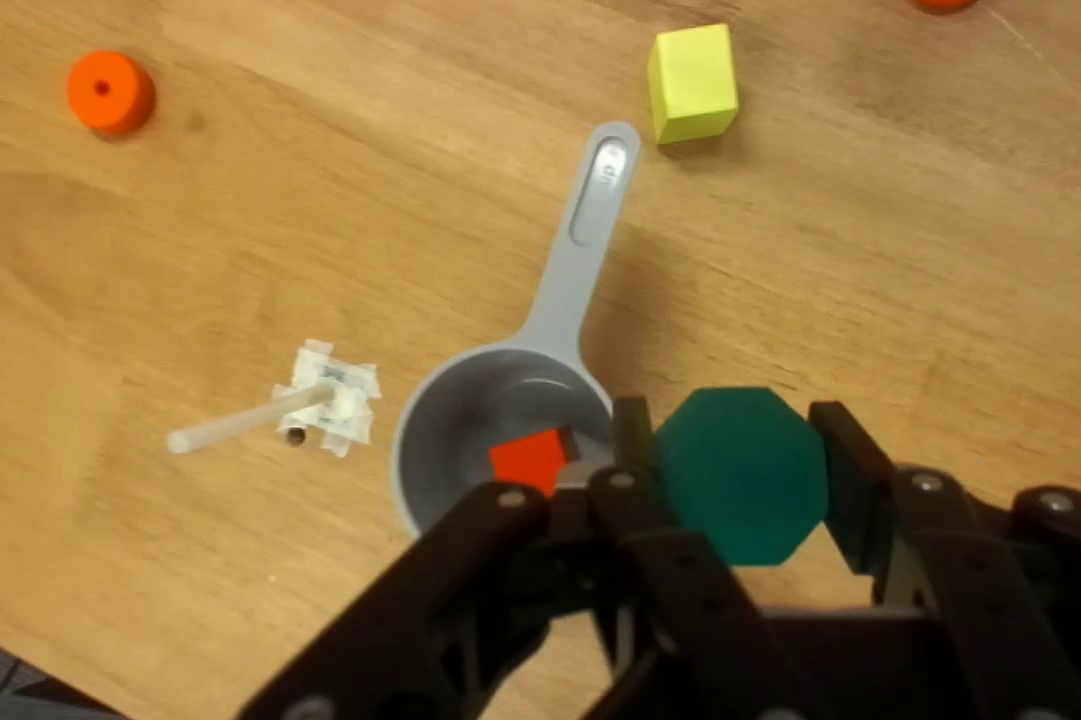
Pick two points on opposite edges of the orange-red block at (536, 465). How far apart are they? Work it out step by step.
Actual size ≈ 3.0 cm
Endpoints: (495, 476), (571, 457)
Size in the image = √((571 - 495)² + (476 - 457)²) = 78 px
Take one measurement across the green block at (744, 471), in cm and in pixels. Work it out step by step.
Actual size ≈ 3.8 cm
Endpoints: (677, 409), (810, 532)
Size in the image = √((810 - 677)² + (532 - 409)²) = 181 px
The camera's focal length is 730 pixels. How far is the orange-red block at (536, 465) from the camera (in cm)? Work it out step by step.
Depth = focal length × actual size / size in the image = 730 × 3.0 / 78 = 28.1 cm
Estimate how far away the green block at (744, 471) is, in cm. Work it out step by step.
Depth = focal length × actual size / size in the image = 730 × 3.8 / 181 = 15.3 cm
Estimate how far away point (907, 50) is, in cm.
30.1
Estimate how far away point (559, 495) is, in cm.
13.0
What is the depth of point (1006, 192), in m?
0.29
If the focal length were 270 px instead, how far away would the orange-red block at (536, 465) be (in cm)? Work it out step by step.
Depth = focal length × actual size / size in the image = 270 × 3.0 / 78 = 10.4 cm
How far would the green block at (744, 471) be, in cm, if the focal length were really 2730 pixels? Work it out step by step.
Depth = focal length × actual size / size in the image = 2730 × 3.8 / 181 = 57.3 cm
